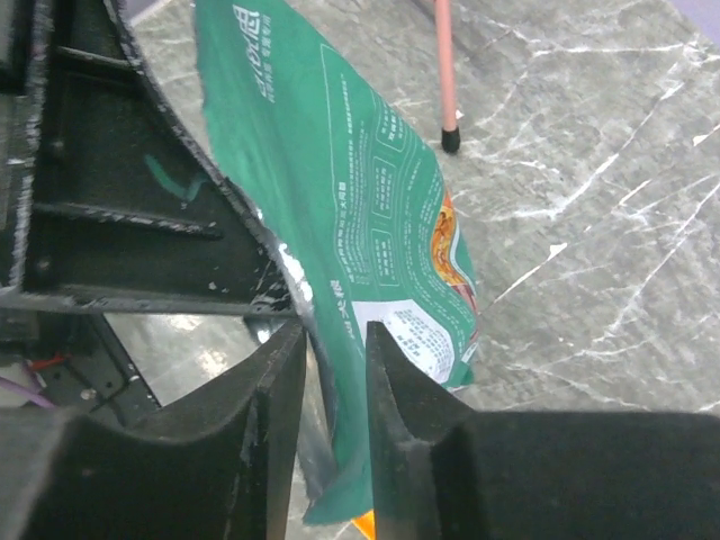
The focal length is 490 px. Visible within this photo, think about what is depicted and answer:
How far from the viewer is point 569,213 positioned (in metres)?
0.508

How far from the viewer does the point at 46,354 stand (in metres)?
0.480

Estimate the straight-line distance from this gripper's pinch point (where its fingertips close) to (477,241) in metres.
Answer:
0.384

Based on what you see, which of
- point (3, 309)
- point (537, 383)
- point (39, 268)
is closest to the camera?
point (39, 268)

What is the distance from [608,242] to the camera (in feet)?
1.645

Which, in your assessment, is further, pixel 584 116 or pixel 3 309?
pixel 584 116

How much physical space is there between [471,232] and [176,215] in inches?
16.12

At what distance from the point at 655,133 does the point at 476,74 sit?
0.199 m

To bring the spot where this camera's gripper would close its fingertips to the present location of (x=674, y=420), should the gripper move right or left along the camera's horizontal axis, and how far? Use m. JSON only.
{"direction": "right", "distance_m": 0.030}

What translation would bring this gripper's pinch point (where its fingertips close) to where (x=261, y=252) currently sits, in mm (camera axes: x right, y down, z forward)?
(-22, -23, 1)

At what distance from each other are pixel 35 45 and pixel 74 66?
0.011m

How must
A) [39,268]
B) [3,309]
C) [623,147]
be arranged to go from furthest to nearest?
[623,147]
[3,309]
[39,268]

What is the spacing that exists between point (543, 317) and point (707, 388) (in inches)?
6.57

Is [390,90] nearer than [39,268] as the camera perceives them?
No

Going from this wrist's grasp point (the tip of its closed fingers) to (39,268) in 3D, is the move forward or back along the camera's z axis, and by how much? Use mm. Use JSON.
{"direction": "back", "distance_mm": 30}

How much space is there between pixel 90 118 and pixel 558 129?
0.502 meters

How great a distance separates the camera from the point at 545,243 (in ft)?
1.653

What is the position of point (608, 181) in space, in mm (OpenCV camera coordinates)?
(260, -92, 512)

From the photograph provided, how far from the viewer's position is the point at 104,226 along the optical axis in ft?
0.424

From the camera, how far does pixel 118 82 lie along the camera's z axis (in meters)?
0.126

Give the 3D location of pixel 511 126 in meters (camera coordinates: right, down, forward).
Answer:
(0.163, -0.155, 0.527)

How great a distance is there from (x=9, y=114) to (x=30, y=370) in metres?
0.490

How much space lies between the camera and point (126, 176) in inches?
5.12

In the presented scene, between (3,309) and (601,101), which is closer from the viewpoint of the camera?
(3,309)

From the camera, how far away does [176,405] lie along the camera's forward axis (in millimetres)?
81

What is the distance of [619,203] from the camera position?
508 mm

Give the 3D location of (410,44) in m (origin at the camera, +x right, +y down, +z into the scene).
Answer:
(0.056, -0.254, 0.548)
